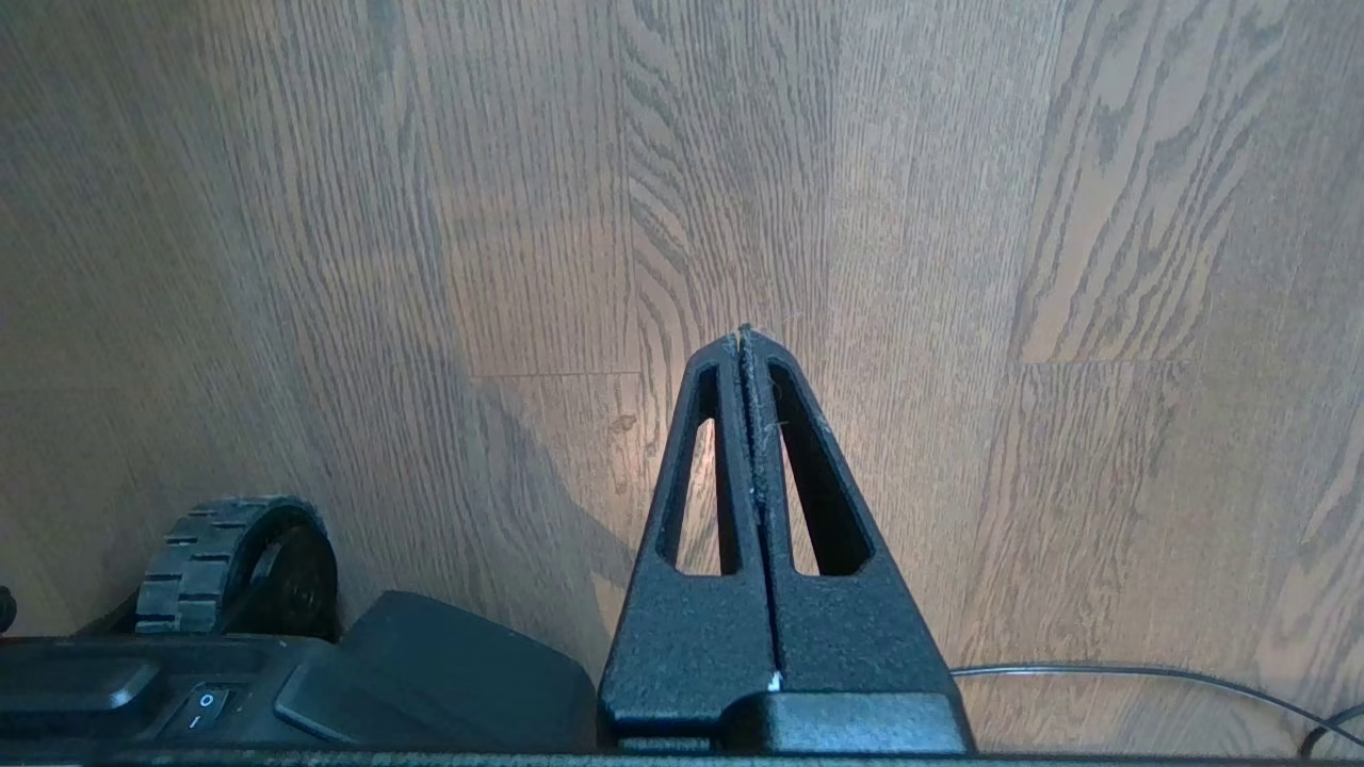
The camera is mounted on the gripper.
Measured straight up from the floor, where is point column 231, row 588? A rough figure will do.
Approx. 4 inches
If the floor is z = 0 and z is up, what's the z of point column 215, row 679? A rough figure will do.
Approx. 7 inches
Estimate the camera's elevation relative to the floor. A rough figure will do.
Approx. 17 inches
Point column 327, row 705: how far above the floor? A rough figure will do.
Approx. 8 inches
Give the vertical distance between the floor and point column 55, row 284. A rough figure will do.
Approx. 0 inches
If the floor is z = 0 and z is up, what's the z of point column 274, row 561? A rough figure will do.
Approx. 3 inches
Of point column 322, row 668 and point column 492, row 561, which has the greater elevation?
Point column 322, row 668
